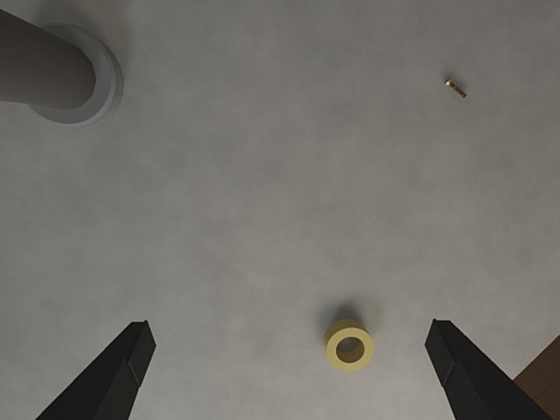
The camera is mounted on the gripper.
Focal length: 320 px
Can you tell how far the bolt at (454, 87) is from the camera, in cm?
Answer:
Roughly 32.0 cm.
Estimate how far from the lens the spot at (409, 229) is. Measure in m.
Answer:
It's 0.350 m away.
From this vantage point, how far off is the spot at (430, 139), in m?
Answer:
I'd say 0.334 m.
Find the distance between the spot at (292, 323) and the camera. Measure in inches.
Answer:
That's 14.3 in.
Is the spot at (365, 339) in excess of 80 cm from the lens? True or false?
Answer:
False
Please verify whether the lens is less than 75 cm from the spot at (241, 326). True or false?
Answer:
True
